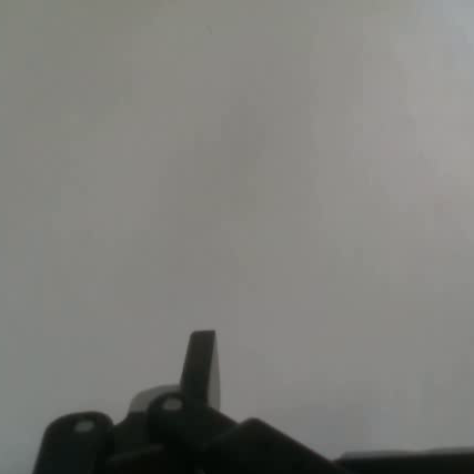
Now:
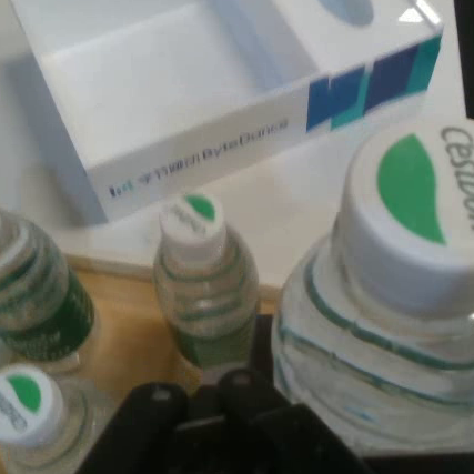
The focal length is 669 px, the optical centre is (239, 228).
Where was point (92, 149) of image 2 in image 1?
out of view
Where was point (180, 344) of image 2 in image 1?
out of view
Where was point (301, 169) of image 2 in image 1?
out of view
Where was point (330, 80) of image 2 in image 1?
out of view
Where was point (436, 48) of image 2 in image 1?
out of view
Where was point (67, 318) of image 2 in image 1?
out of view
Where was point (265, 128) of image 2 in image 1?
out of view
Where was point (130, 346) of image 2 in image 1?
out of view
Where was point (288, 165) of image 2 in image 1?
out of view
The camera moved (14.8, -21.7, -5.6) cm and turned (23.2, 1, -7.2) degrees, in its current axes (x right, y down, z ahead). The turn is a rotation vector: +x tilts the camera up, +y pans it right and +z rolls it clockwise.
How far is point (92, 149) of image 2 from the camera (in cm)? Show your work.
Same point in image 1: out of view, so can't triangulate
Depth ≈ 57.1 cm
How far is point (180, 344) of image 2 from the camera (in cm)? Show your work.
Same point in image 1: out of view, so can't triangulate
Depth ≈ 41.2 cm
